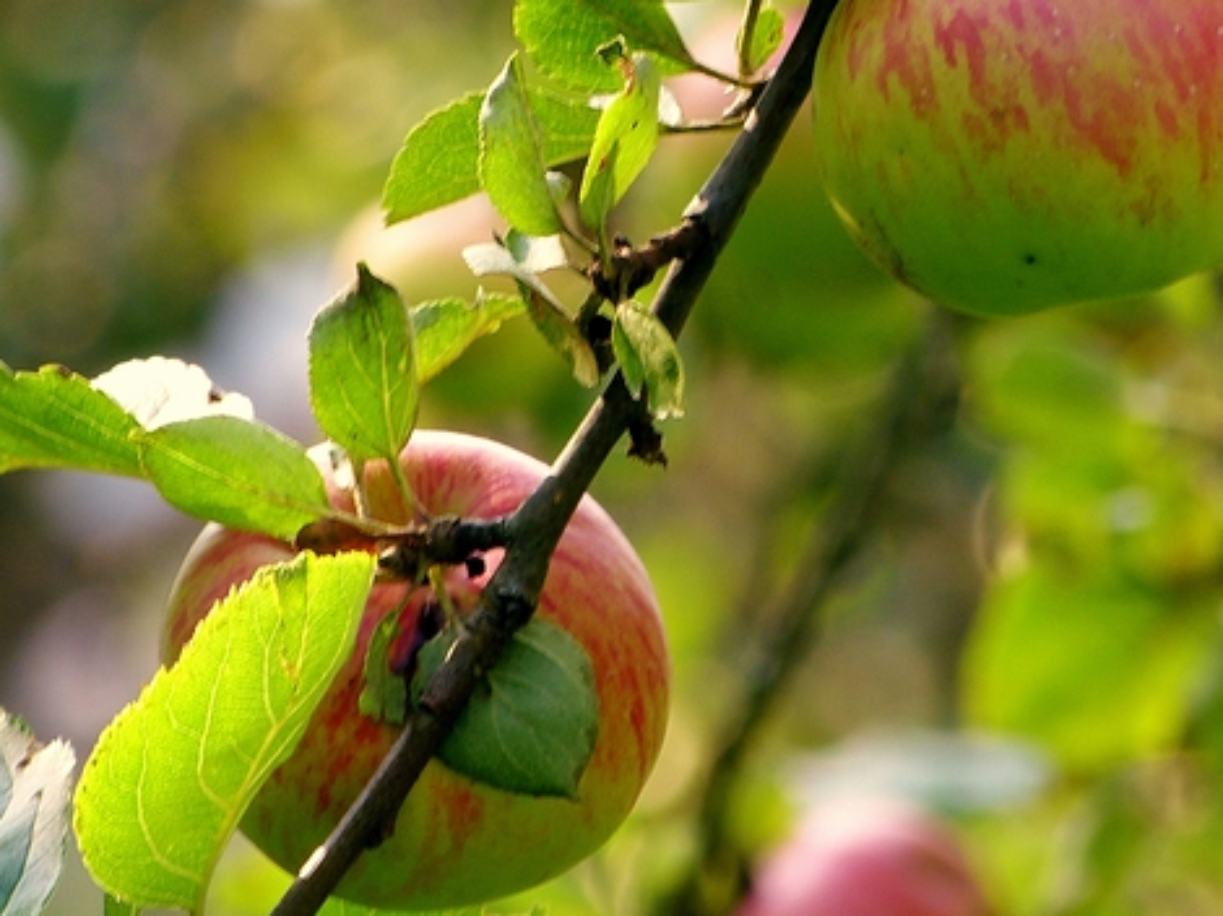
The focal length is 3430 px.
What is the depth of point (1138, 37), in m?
0.47
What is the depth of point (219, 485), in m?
0.48
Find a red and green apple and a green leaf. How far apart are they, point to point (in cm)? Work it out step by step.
Red and green apple: pixel (451, 805), depth ≈ 49.2 cm
Green leaf: pixel (214, 729), depth ≈ 46.4 cm
Difference in the image plane ≈ 3.6 cm
Depth difference = 49.2 − 46.4 = 2.8 cm
Distance = √(difference in the image plane² + depth difference²) = √(3.6² + 2.8²) = 4.6 cm
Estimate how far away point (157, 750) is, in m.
0.47
